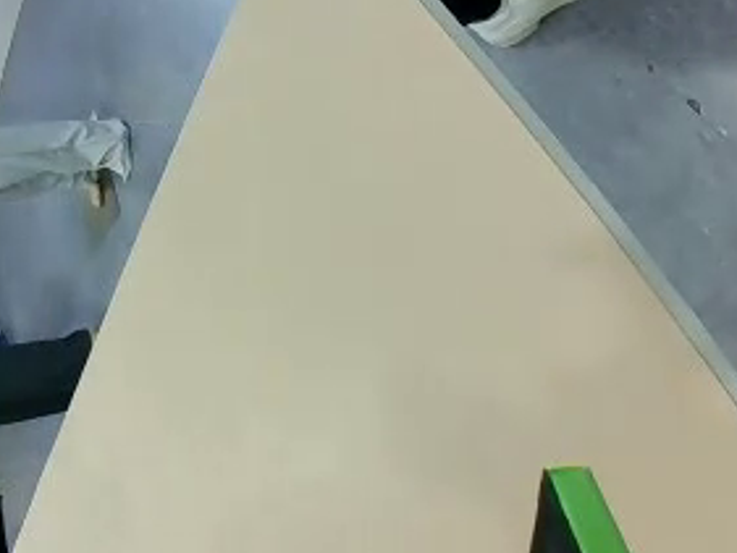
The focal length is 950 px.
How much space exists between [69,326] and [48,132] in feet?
2.586

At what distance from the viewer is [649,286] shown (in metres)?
0.334

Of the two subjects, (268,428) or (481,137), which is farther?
(268,428)

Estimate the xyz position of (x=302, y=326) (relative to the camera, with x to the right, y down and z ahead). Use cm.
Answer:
(-3.5, 2.7, 50.6)

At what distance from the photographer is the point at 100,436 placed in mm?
735

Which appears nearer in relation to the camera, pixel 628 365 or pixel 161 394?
pixel 628 365

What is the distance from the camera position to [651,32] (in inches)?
50.50

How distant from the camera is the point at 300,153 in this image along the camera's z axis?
500 mm

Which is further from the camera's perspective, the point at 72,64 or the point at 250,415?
the point at 72,64

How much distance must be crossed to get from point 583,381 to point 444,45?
0.519 ft

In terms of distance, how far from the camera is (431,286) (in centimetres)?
42.6

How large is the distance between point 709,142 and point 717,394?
3.267ft

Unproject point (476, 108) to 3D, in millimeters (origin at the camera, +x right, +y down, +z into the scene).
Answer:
(46, -71, 397)

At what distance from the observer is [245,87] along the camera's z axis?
54.1 cm

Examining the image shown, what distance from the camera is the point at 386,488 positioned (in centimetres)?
45.4

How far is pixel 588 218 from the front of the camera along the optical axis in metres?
0.354

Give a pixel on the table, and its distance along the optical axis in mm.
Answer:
[316, 386], 497 mm

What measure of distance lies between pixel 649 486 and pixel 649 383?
38 millimetres
